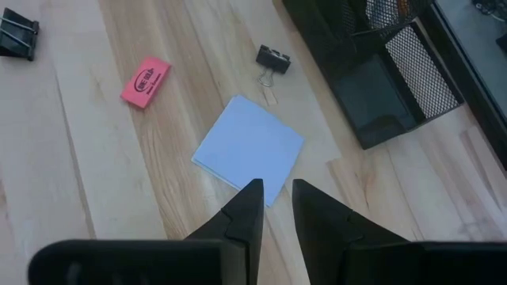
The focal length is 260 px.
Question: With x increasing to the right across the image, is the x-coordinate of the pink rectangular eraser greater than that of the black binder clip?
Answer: No

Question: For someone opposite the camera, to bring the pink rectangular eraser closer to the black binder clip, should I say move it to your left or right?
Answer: Left

